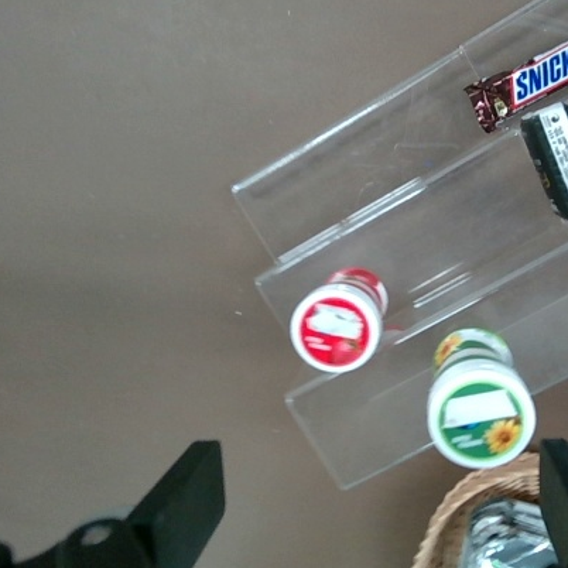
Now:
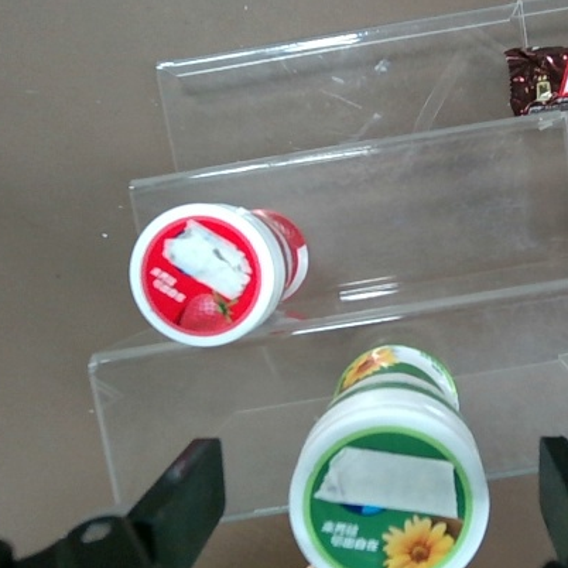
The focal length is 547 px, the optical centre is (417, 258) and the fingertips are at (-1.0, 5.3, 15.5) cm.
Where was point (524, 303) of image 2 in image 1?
[528, 276]
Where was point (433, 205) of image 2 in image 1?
[452, 225]
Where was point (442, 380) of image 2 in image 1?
[492, 341]
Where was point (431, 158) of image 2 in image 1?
[440, 194]
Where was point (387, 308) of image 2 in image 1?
[448, 307]
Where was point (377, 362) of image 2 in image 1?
[451, 345]
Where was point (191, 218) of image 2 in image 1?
[316, 302]
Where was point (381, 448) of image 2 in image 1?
[467, 394]
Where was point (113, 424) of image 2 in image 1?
[313, 430]
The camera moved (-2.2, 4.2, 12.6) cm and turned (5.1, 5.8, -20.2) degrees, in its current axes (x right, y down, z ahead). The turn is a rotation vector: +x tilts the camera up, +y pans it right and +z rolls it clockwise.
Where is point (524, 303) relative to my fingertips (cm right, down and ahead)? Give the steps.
In image 1: (528, 276)
Lens distortion: small
Corrected for the turn = (528, 276) rotated by (-5.1, -5.8, 20.2) degrees = (452, 351)
Parallax in x = 452 - 524 = -72 px
Pixels from centre = 452 - 417 = 35 px
Depth = (focal length * move right - pixels from centre * move ahead) / parallax = (547 * (-2.2) - 35 * 12.6) / (-72) = (-1203.4 - 441) / (-72) = -1644.4 / (-72) = 22.8 cm
Right of the camera = (x - centre x) * depth / focal length = (524 - 417) * 22.8 / 547 = 4.5 cm
Down from the camera = (y - centre y) * depth / focal length = (303 - 258) * 22.8 / 547 = 1.9 cm
Offset = (right, down, depth) - fingertips = (4.5, 1.9, 22.8) - (-1.0, 5.3, 15.5) = (5.5, -3.4, 7.3) cm
If I closed now, would that point be between the fingertips? no
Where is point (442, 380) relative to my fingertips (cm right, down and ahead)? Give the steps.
In image 1: (492, 341)
Lens distortion: small
Corrected for the turn = (492, 341) rotated by (-5.1, -5.8, 20.2) degrees = (396, 402)
Parallax in x = 396 - 442 = -46 px
Pixels from centre = 396 - 417 = -21 px
Depth = (focal length * move right - pixels from centre * move ahead) / parallax = (547 * (-2.2) - (-21) * 12.6) / (-46) = (-1203.4 - (-264.6)) / (-46) = -938.8 / (-46) = 20.4 cm
Right of the camera = (x - centre x) * depth / focal length = (442 - 417) * 20.4 / 547 = 0.9 cm
Down from the camera = (y - centre y) * depth / focal length = (380 - 258) * 20.4 / 547 = 4.5 cm
Offset = (right, down, depth) - fingertips = (0.9, 4.5, 20.4) - (-1.0, 5.3, 15.5) = (1.9, -0.8, 4.9) cm
If I closed now, would that point be between the fingertips? no
